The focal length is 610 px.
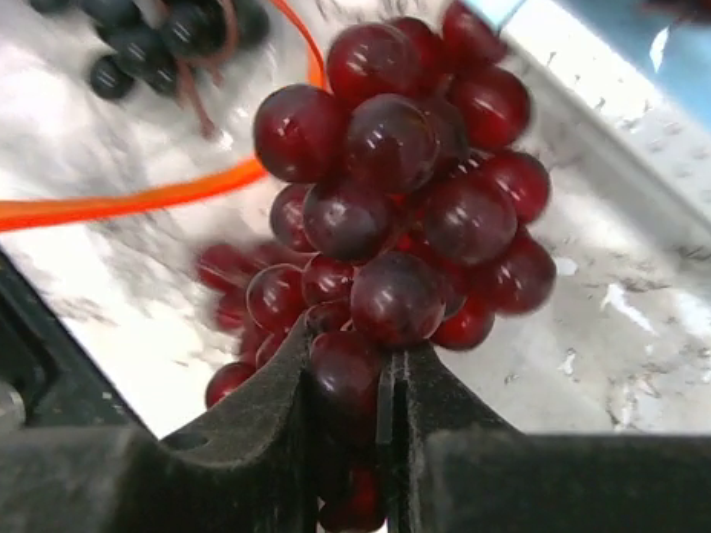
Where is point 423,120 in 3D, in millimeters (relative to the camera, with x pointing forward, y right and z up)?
(113, 13, 28)

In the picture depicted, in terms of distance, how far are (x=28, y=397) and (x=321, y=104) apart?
239mm

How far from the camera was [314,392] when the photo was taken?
0.102 m

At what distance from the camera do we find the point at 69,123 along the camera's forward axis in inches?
10.40

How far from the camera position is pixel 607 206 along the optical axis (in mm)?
184

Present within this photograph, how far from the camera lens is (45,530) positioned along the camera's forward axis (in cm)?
3.2

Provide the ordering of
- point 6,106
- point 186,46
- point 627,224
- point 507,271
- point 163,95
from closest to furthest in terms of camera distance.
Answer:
point 507,271 → point 627,224 → point 186,46 → point 163,95 → point 6,106

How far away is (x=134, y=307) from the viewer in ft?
0.855

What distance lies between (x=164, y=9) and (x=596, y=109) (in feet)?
0.510

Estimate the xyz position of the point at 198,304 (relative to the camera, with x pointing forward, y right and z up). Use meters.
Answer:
(0.248, -0.063, -0.015)

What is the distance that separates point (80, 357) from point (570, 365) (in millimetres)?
210

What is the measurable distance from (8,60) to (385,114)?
23.8cm

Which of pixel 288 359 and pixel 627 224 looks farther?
pixel 627 224

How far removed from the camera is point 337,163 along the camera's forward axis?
121mm

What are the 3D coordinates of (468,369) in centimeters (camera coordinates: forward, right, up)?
(20.7, 3.9, -3.5)

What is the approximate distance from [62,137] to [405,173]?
8.24 inches

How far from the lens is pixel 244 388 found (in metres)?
0.097

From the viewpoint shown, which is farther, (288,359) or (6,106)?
(6,106)

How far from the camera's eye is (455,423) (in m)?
0.080

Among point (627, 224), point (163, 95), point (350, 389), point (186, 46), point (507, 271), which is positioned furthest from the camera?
point (163, 95)

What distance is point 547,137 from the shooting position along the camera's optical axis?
18.8cm

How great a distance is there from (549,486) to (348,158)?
0.301 ft

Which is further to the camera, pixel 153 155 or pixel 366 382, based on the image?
pixel 153 155
